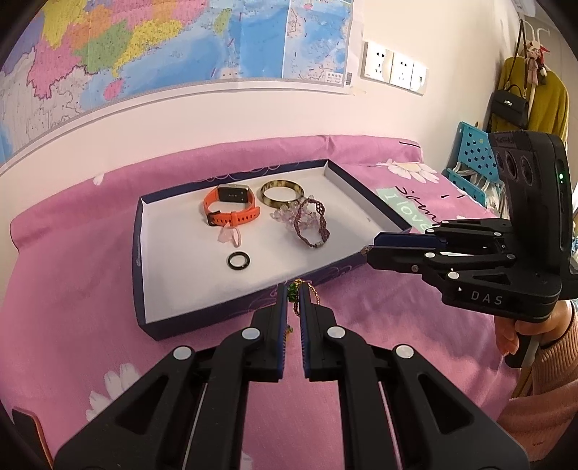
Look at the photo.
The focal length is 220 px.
### hey which is further back, the dark blue box lid tray at <139, 253> or the spot at <202, 230>
spot at <202, 230>

### Can you see whether the blue perforated crate at <470, 163> or the spot at <348, 142> is farther from the camera?
blue perforated crate at <470, 163>

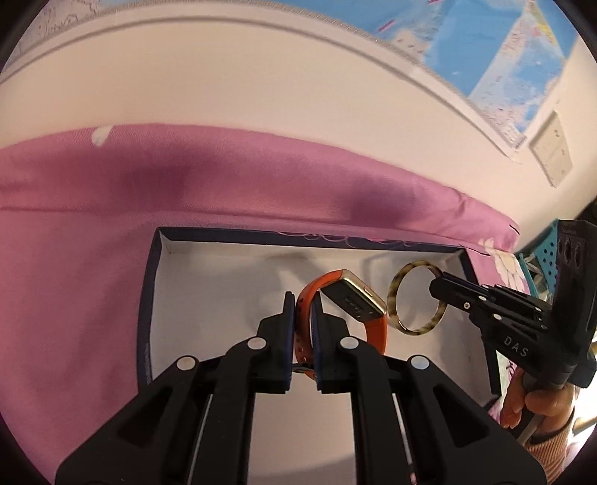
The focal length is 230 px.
### hey which is further back, the orange watch at <375, 328> or the spot at <406, 138>
spot at <406, 138>

### Can you see whether the spot at <345, 177> or the spot at <335, 277> is farther from the camera?
spot at <345, 177>

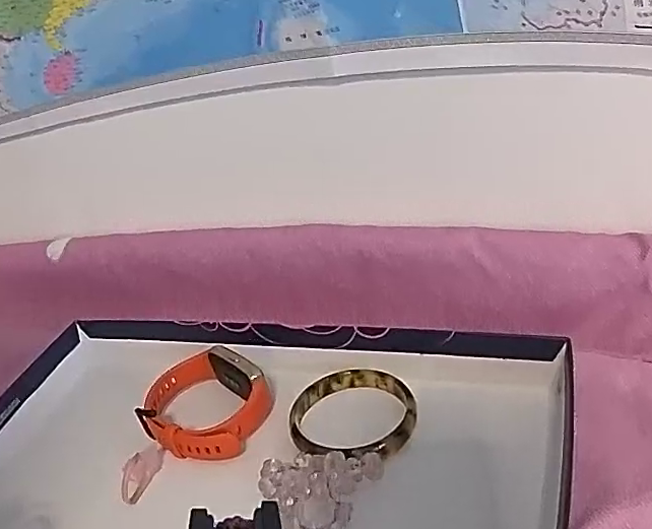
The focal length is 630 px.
### hey which is further back, the spot at <254, 25> or the spot at <479, 487>
spot at <254, 25>

### Can you see whether the spot at <460, 342> or the spot at <569, 325> is farther from the camera?
spot at <569, 325>

